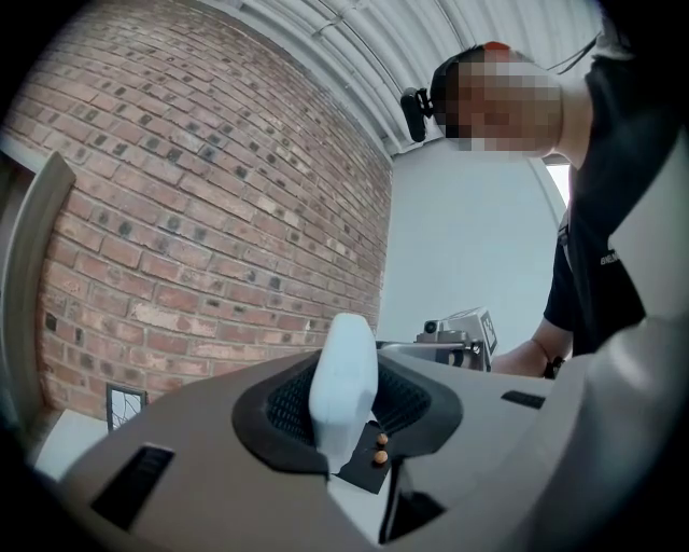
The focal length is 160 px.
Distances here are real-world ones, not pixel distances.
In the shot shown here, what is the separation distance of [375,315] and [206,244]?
0.879 metres

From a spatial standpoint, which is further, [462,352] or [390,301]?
[390,301]

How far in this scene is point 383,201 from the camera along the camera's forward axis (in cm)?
110.1

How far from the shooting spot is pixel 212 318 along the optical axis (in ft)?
1.189

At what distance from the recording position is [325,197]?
68.4 centimetres

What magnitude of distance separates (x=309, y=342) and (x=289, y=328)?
0.113 meters

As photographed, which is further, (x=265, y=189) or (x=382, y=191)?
(x=382, y=191)

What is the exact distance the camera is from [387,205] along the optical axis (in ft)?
3.730

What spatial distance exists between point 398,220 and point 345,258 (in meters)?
0.603

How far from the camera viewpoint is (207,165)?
0.338m

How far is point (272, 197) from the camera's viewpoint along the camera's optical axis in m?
0.503

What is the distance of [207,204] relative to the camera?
352 mm

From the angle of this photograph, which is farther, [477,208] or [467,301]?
[477,208]

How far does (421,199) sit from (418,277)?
0.569 metres

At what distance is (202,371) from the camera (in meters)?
0.322

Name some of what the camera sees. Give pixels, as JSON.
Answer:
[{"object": "remote control", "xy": [346, 377]}]

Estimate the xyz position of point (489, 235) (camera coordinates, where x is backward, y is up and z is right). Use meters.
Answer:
(-0.685, 0.197, 0.780)

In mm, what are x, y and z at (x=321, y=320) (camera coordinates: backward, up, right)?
(-644, -196, -88)
